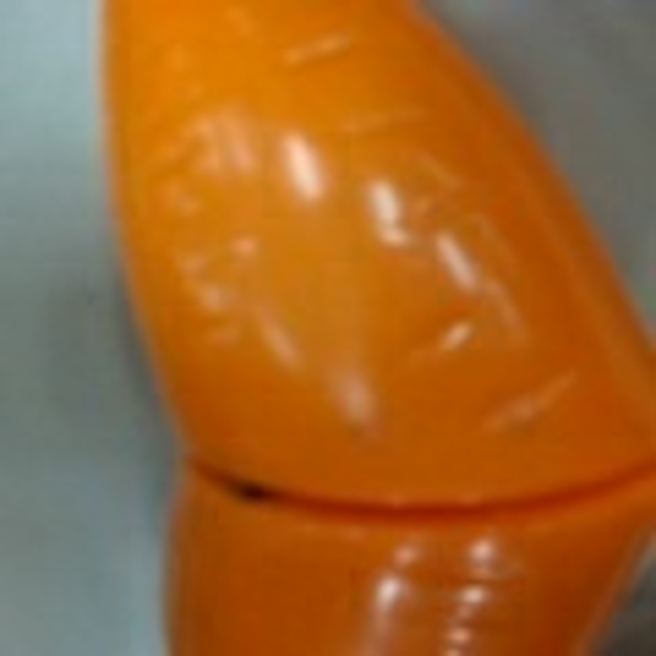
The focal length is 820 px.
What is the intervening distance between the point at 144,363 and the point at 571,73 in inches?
1.90

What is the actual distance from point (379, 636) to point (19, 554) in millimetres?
56

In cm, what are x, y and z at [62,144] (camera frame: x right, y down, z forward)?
(-2.7, -1.9, 7.7)

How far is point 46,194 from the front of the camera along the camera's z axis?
7.9cm

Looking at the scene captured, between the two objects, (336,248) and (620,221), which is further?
(620,221)

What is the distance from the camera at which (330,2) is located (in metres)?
0.050

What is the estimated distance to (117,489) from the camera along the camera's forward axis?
8.8 cm

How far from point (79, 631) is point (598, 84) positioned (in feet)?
0.256

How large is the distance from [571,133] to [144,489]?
0.055 meters

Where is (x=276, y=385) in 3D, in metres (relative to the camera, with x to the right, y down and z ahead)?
(-0.005, 0.002, 0.049)

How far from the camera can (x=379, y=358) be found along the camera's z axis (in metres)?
0.048

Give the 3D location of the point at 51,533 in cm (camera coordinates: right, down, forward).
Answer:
(-3.3, 1.9, 9.0)

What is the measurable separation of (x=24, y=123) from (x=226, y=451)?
0.142 feet

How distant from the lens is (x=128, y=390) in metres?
0.084

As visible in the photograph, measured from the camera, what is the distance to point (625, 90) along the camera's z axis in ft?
0.237

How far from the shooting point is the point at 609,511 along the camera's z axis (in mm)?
50

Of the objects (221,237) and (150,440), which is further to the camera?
(150,440)

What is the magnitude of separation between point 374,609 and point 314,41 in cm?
3.4

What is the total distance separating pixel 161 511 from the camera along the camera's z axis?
0.088 m

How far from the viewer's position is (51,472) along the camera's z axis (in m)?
0.088
